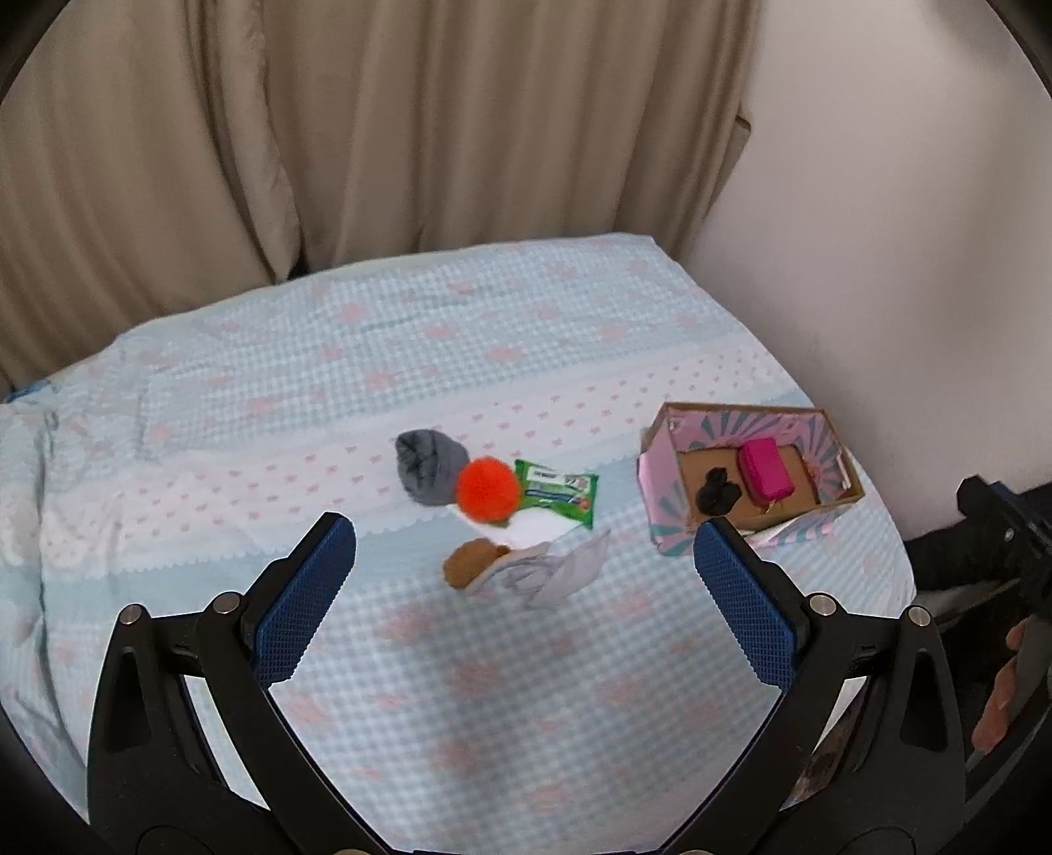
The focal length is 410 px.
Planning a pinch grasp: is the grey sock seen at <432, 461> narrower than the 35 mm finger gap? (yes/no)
No.

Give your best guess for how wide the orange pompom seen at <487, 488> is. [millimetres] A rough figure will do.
75 mm.

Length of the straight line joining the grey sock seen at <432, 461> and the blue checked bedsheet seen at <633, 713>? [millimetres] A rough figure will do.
385 mm.

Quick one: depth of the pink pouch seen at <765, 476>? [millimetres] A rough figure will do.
534 mm.

